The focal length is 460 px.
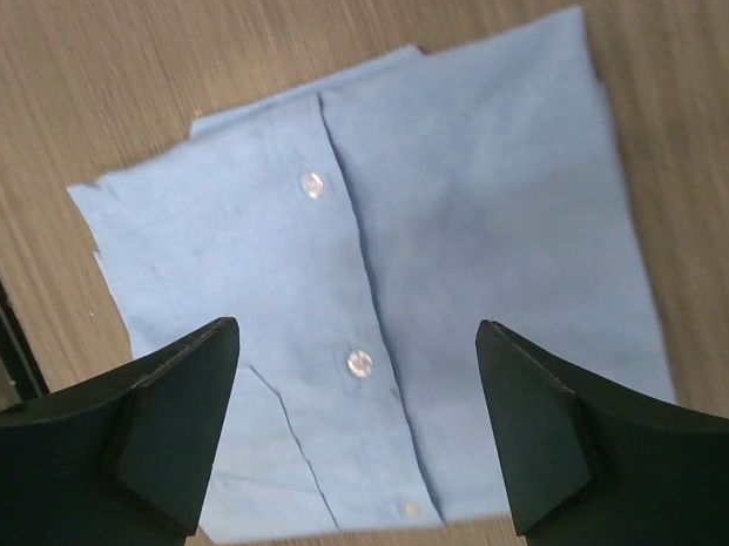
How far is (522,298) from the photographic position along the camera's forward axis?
0.707 feet

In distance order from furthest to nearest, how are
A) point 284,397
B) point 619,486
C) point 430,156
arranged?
point 284,397
point 430,156
point 619,486

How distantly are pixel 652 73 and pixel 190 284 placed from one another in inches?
9.58

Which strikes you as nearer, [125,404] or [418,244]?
[125,404]

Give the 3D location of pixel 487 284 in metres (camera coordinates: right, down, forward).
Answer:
(0.057, 0.005, 0.213)

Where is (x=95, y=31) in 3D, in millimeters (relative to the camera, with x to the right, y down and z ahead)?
(-145, -130, 245)

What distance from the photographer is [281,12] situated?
0.732 ft

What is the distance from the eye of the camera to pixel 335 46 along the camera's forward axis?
0.725 feet

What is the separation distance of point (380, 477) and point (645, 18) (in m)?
0.245

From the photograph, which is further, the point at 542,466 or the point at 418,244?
the point at 418,244

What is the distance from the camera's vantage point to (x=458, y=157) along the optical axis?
205mm

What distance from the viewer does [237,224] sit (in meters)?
0.225

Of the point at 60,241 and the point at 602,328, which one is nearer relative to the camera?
the point at 602,328

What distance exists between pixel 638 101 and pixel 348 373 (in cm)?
18.1

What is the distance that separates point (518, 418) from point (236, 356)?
88 millimetres

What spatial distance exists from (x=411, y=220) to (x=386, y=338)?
0.191 feet

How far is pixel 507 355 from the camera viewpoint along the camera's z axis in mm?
119

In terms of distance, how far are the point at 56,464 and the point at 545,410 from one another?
0.086 m

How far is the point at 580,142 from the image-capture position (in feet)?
0.673

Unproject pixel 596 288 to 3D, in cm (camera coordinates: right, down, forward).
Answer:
(10.8, 0.7, 21.2)

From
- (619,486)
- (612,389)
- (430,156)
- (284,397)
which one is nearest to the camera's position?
(619,486)

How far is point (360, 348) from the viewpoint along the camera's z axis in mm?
222

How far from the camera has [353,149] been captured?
0.671ft
